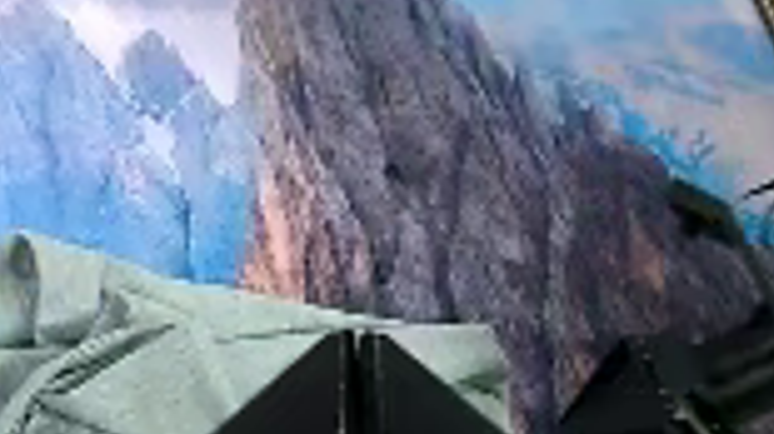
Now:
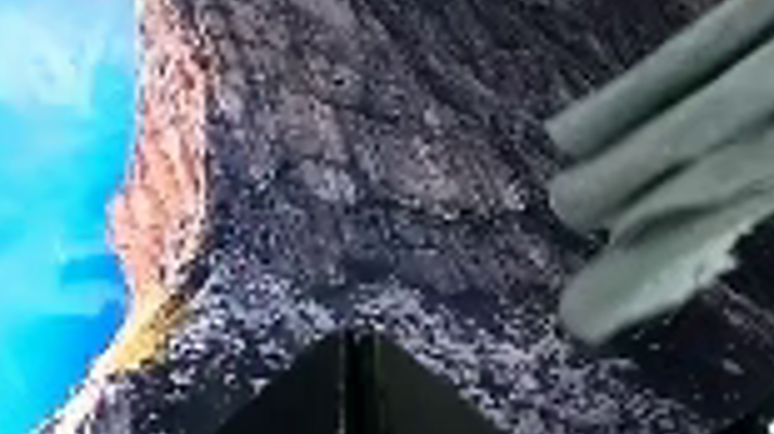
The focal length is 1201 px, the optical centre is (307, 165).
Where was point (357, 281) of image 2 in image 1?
hidden
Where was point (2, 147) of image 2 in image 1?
[134, 241]
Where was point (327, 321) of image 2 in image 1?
out of view
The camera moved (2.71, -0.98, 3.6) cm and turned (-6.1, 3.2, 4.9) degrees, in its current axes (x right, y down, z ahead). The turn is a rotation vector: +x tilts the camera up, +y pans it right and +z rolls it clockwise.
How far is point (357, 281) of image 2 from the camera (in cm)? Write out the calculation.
Same point in image 1: hidden, so can't triangulate
Depth ≈ 73.9 cm
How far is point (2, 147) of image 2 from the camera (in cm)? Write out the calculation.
Same point in image 1: (134, 241)
Lens distortion: small
With the camera's turn undone = (134, 241) rotated by (6.1, -3.2, -4.9) degrees = (67, 131)
Parallax in x = 67 - 2 = 65 px
Pixels from centre = 67 - 307 = -240 px
Depth = (focal length × move right - pixels from centre × move ahead) / parallax = (1201 × 2.71 - (-240) × 3.6) / 65 = (3254.71 - (-864)) / 65 = 4118.71 / 65 = 63.4 cm
